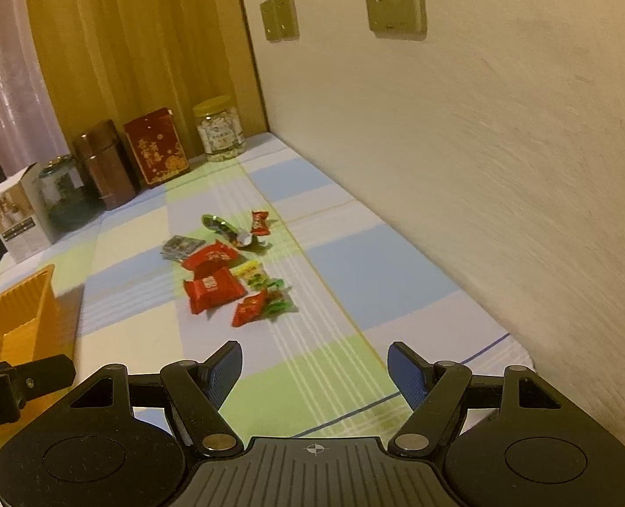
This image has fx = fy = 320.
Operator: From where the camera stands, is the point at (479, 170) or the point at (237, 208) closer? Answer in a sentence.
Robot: The point at (479, 170) is closer.
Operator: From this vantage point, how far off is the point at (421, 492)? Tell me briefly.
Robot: 4.2 cm or so.
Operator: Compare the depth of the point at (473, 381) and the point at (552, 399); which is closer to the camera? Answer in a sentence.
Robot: The point at (552, 399) sits closer.
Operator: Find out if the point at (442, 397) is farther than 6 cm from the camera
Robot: Yes
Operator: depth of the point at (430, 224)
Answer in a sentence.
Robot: I'd estimate 35.5 cm.
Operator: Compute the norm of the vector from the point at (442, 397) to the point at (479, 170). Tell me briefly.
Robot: approx 23.7 cm
